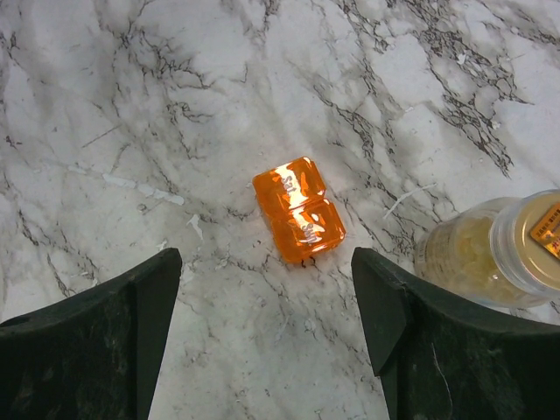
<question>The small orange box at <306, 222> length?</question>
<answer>6 cm</answer>
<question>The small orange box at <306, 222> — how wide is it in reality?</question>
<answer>3 cm</answer>
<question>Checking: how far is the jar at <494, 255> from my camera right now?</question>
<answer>14 cm</answer>
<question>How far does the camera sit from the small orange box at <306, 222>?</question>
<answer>20 cm</answer>
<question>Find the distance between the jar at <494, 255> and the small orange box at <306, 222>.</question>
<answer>10 cm</answer>
